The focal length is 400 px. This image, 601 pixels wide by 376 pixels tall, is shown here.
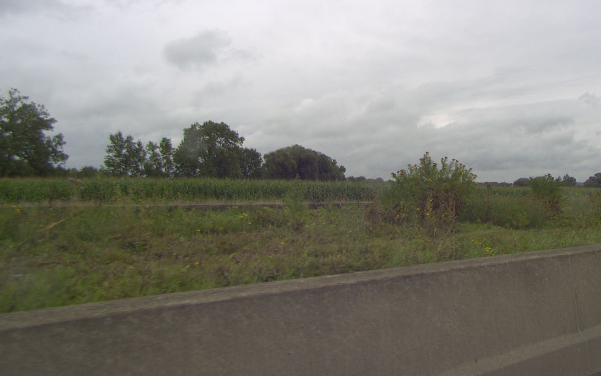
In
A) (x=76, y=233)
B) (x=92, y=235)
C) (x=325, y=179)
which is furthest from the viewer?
(x=325, y=179)

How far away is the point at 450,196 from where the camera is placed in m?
5.34

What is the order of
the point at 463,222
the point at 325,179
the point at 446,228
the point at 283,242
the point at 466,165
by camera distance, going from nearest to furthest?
the point at 283,242 < the point at 446,228 < the point at 463,222 < the point at 466,165 < the point at 325,179

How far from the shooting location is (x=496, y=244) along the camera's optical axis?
378 centimetres

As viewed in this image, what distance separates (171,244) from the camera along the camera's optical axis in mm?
3685

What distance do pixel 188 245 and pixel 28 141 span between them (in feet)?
314

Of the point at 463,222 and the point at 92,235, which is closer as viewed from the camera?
the point at 92,235

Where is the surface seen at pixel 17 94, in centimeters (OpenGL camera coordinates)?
(-5589, 1781, -8501)

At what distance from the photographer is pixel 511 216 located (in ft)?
18.2

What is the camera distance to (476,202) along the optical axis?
6.16m

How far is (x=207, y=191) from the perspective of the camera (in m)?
35.0

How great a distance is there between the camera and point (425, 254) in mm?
2901

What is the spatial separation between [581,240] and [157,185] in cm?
3331

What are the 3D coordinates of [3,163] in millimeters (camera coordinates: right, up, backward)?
(-53312, 4376, -77616)

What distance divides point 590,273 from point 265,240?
2.94 m

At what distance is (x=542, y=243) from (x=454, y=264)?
1416 mm

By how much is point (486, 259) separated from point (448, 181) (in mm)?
3242

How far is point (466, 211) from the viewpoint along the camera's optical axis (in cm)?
610

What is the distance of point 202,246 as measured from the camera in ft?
11.8

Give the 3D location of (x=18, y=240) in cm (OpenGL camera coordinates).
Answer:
(-218, -39, -336)

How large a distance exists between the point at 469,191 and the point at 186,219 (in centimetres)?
414

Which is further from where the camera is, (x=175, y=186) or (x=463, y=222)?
(x=175, y=186)

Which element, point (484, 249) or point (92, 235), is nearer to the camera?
point (484, 249)
